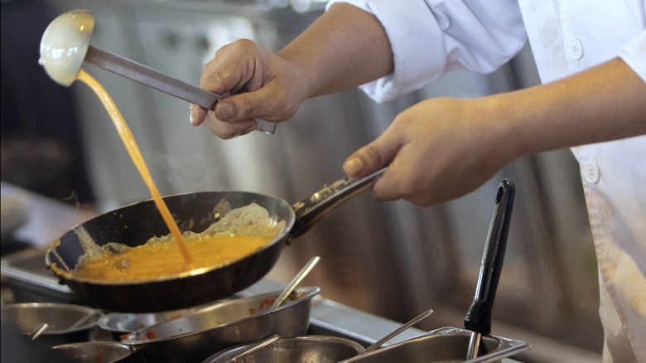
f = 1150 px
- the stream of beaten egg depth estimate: 113.9 centimeters
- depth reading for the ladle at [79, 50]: 102.7 centimeters
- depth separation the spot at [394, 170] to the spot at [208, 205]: 20.0 centimeters
